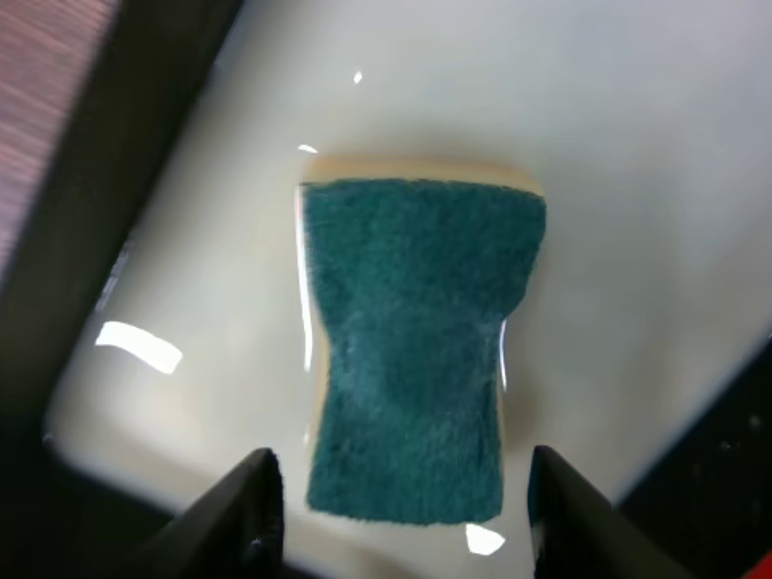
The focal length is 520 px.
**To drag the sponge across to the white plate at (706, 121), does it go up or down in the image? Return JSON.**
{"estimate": "up"}

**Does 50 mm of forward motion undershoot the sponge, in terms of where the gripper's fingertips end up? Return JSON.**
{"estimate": false}

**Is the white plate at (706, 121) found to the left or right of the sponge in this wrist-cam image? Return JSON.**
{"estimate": "right"}

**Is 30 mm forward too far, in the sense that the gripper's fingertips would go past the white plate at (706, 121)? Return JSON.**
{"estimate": false}

